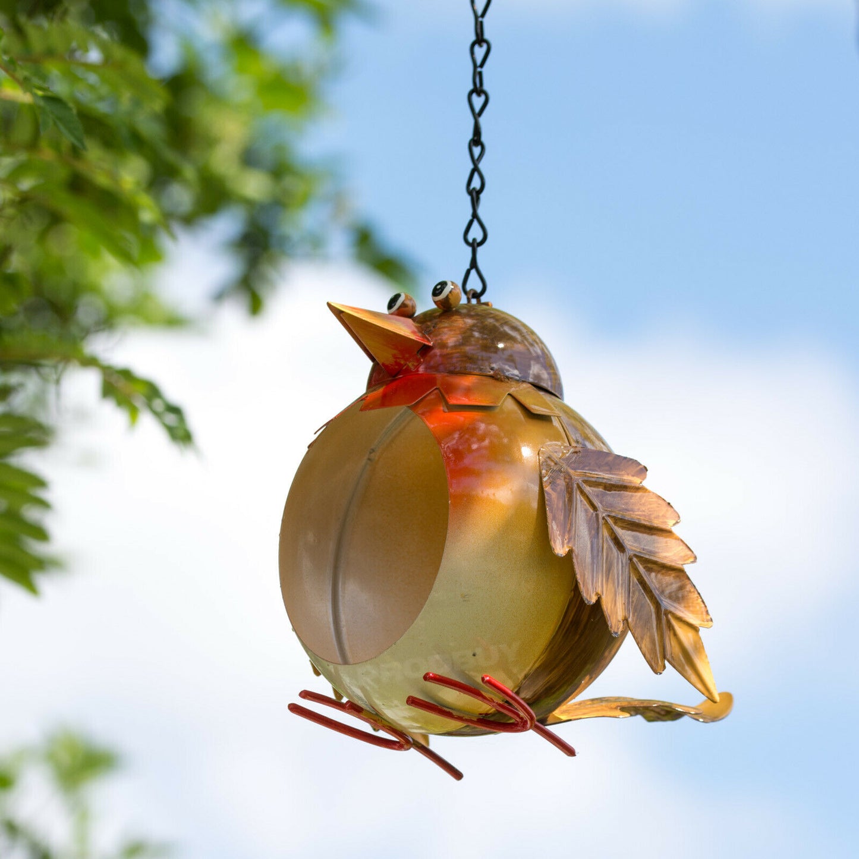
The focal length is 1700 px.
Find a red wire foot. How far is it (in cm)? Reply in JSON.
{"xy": [366, 735], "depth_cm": 77.8}
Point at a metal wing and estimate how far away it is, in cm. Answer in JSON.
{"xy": [627, 556], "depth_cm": 70.9}
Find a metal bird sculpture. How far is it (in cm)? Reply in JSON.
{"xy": [476, 542], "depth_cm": 69.5}
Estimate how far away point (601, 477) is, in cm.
71.6
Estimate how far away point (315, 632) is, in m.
0.730
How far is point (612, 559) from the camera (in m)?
0.704
